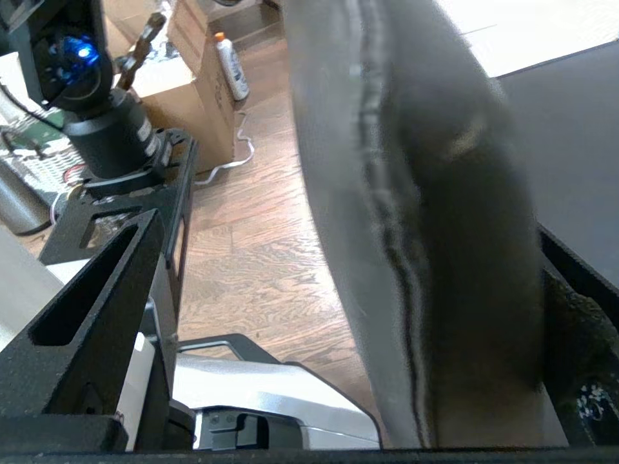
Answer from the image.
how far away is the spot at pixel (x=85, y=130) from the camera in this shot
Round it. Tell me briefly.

About 0.4 meters.

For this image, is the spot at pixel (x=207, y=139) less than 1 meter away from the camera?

nope

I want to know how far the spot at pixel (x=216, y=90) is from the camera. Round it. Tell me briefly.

Close to 1.5 meters.

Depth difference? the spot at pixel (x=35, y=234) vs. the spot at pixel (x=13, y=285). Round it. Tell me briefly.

Approximately 1.2 meters.

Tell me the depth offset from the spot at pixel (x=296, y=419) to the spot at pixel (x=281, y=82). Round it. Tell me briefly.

It's 1.1 meters deeper.

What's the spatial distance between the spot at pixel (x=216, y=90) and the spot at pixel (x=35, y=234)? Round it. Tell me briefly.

0.8 meters or so.

